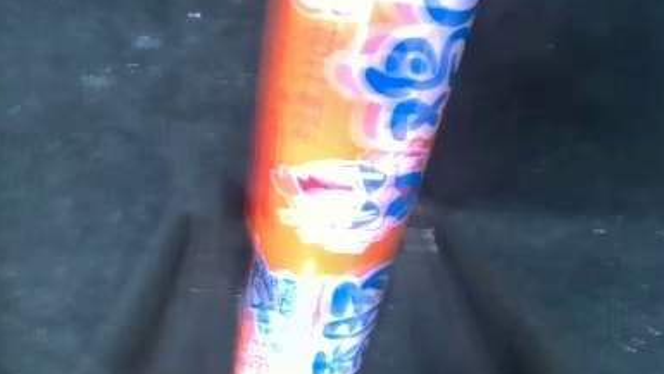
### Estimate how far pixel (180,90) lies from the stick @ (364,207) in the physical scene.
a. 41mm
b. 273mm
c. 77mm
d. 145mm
a

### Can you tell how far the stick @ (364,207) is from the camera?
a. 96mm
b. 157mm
a

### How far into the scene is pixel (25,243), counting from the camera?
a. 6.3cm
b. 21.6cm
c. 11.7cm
c

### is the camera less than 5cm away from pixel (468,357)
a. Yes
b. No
b

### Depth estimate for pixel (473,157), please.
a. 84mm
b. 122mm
b

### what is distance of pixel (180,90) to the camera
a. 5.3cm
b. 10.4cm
b

